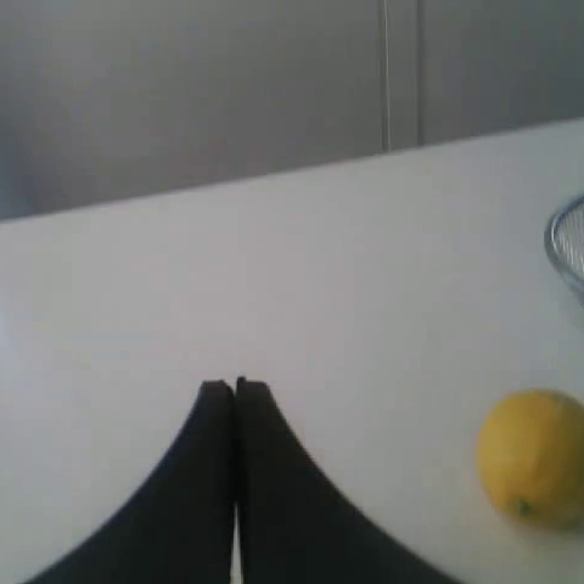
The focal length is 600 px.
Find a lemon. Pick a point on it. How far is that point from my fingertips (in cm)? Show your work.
Where the fingertips would meet: pixel (234, 424), depth ~ 12.0 cm
Lemon: pixel (544, 456), depth ~ 26.2 cm
Ahead = object depth - fingertip depth = 26.2 - 12.0 = 14.2 cm
Right of the fingertips ~ 13.6 cm
Down from the fingertips ~ 5.1 cm
Straight-line distance = sqrt(ahead**2 + right**2 + down**2) = sqrt(14.2**2 + 13.6**2 + 5.1**2) = 20.3 cm
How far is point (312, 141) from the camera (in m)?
1.006
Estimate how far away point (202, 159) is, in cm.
101.4
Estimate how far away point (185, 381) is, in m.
0.424
